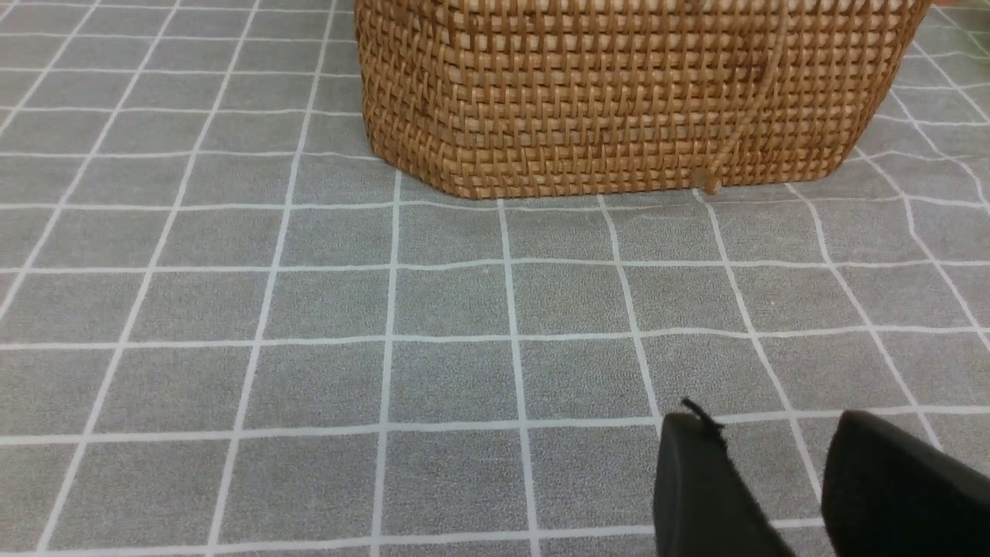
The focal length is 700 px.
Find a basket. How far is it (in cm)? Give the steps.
Position in the image: (619, 100)
Edge pixels: (362, 99), (882, 99)
Span in the image = 882 - 362 = 520 px
Physical span: about 24.5 cm
Distance = focal length * physical span / span in the image = 700 * 24.5 / 520 = 33.0 cm
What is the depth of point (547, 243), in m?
0.309
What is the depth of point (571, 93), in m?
0.298
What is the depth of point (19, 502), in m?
0.214
